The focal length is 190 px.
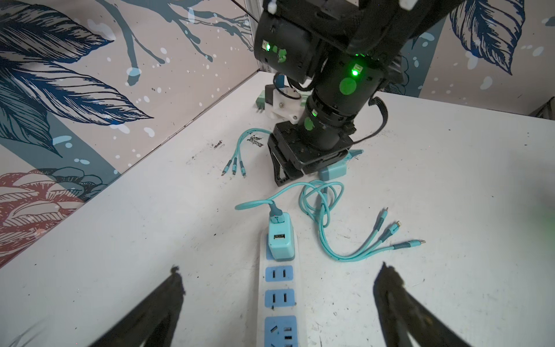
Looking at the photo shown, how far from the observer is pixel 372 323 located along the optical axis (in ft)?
0.71

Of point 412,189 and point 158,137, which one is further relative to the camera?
point 158,137

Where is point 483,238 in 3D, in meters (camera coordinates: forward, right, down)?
(0.250, 0.266, 0.084)

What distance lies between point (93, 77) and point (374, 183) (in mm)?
582

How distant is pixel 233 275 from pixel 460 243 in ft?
0.99

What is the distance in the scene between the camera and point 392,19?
0.408ft

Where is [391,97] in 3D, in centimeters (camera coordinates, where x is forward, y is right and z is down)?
(47.1, 27.9, -16.3)

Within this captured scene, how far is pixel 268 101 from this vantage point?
30.7 cm

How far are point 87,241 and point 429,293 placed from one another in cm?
53.0

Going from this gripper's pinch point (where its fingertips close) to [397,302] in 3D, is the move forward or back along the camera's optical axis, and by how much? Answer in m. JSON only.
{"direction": "back", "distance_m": 0.018}

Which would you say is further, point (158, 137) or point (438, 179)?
point (158, 137)

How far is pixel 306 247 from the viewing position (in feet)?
0.92

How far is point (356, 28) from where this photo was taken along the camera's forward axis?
15.1 cm

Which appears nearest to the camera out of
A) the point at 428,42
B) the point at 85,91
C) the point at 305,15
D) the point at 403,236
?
the point at 305,15

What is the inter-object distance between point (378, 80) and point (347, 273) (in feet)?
0.70

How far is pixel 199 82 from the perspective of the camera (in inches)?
22.81

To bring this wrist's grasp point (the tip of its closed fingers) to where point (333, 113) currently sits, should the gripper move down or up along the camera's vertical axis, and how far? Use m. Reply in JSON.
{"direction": "up", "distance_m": 0.106}

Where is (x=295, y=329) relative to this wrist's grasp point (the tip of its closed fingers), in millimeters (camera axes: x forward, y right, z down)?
(106, 21, 103)

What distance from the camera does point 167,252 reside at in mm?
310

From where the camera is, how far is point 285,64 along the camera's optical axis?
194 mm

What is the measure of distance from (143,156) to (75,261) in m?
0.26

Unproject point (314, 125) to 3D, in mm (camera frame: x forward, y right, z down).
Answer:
(224, 44, -47)

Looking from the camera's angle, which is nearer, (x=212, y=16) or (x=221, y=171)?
(x=221, y=171)

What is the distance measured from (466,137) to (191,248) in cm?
51.4

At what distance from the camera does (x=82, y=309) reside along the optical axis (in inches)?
10.83

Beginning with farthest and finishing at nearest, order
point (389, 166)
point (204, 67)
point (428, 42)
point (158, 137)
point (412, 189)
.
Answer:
point (204, 67), point (158, 137), point (428, 42), point (389, 166), point (412, 189)

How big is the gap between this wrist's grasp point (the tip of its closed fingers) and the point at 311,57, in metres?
0.17
